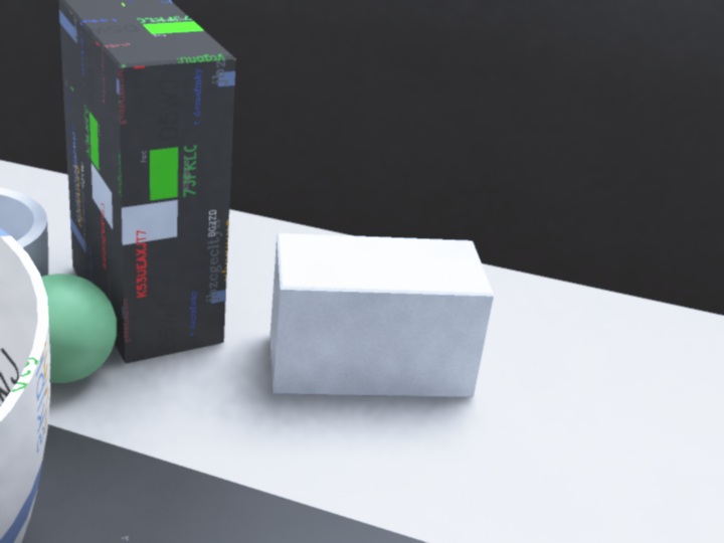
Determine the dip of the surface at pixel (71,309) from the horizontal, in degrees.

37 deg

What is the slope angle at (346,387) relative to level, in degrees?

90 deg

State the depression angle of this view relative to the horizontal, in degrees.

31 deg

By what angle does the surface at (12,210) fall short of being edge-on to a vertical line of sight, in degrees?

1 deg

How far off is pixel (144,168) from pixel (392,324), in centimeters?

8.9 centimetres

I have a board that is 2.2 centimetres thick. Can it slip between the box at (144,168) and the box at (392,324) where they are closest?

no

